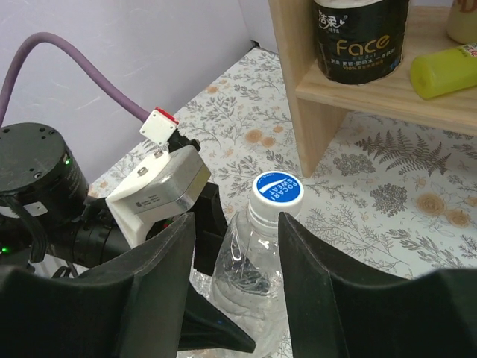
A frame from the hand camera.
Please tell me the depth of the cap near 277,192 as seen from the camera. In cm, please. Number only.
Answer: 16.1
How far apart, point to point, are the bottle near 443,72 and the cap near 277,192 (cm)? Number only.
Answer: 25.3
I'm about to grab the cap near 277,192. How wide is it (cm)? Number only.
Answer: 2.8
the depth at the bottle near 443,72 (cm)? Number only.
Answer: 29.1
